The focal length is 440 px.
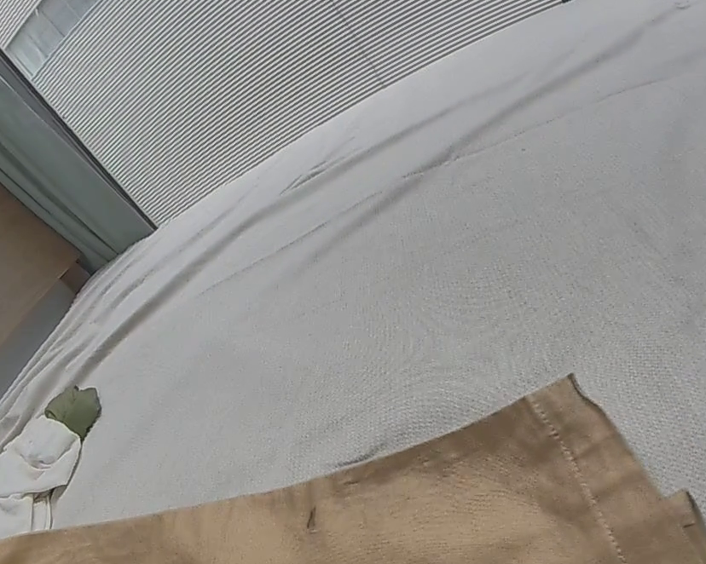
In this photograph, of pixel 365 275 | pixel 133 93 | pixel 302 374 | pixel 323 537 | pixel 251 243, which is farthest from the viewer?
pixel 133 93

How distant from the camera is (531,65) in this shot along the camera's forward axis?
0.570m

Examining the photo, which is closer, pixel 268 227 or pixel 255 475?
pixel 255 475

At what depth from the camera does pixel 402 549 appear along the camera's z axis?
6.15 inches

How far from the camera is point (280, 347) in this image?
13.18 inches

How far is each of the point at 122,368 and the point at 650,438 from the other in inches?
21.56

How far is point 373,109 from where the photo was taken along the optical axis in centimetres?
85.3

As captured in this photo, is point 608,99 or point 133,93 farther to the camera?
point 133,93

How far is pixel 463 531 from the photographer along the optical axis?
150mm

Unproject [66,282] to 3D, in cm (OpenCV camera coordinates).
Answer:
(-93.1, -3.4, 129.0)

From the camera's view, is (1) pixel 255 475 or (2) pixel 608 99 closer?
(1) pixel 255 475

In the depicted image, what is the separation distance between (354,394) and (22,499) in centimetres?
36.6

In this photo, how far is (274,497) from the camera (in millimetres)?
209

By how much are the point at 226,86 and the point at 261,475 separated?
1.161 meters

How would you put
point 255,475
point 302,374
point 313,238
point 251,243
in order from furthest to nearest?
point 251,243, point 313,238, point 302,374, point 255,475

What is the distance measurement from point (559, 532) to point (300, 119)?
3.957 feet

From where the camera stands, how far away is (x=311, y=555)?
6.87 inches

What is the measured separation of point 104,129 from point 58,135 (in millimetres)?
140

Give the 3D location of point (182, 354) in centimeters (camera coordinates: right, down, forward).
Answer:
(-17.5, 7.1, 43.0)

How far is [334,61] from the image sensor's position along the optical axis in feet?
3.670

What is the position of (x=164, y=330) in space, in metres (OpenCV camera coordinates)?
(-0.232, 0.054, 0.514)

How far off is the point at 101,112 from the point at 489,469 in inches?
56.26

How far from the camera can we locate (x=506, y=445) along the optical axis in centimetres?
16.4
